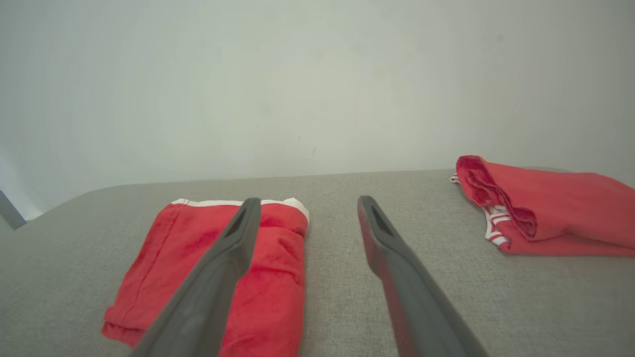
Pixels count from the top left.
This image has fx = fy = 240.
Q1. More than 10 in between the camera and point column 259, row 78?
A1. Yes.

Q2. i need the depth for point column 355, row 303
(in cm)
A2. 21.3 cm.

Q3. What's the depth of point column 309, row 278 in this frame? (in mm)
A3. 240 mm.

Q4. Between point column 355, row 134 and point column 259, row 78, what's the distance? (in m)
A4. 0.256 m.

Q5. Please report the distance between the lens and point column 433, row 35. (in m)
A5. 0.473 m.

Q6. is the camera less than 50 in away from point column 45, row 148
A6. Yes.

